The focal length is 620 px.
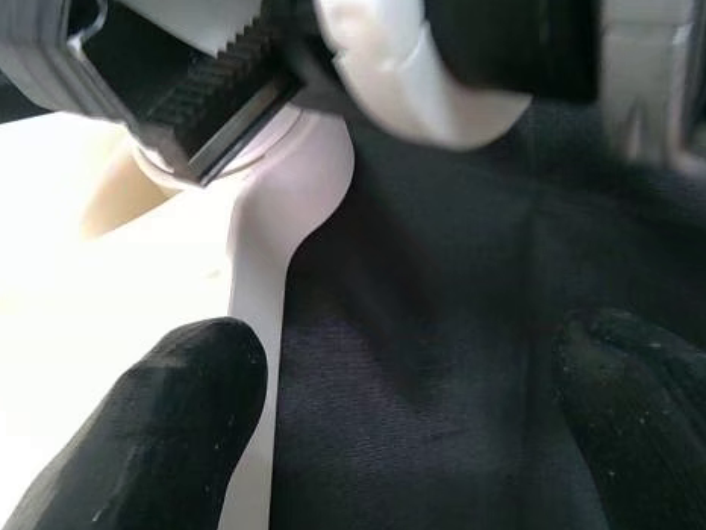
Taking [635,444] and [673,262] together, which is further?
[673,262]

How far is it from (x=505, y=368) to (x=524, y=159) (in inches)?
2.40

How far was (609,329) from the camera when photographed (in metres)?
0.09

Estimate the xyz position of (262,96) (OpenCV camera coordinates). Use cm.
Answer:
(-1.3, -2.4, 9.0)

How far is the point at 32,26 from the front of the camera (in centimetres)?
8.3

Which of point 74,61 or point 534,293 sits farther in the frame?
point 534,293

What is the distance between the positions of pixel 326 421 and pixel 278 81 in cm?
8.2

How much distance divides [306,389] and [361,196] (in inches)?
2.29

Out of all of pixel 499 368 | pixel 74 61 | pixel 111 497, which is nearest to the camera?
pixel 111 497

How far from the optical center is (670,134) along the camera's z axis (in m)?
0.06

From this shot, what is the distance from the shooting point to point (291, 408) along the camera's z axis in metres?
0.15

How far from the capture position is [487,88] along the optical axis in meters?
0.07

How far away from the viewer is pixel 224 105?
0.09 m

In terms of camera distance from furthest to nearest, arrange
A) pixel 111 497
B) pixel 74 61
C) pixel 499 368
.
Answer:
pixel 499 368, pixel 74 61, pixel 111 497

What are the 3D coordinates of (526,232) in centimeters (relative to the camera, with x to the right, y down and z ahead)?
(4.4, -0.8, 15.8)

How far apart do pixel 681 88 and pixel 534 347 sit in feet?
0.29

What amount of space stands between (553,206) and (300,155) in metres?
0.07

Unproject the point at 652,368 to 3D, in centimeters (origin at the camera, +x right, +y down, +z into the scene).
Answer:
(3.5, 1.2, 7.2)

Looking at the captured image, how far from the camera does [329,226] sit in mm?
172

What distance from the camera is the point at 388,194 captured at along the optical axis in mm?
173

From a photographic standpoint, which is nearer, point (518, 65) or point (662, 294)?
point (518, 65)

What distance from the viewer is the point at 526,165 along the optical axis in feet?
0.55

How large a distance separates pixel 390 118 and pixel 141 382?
0.04 meters
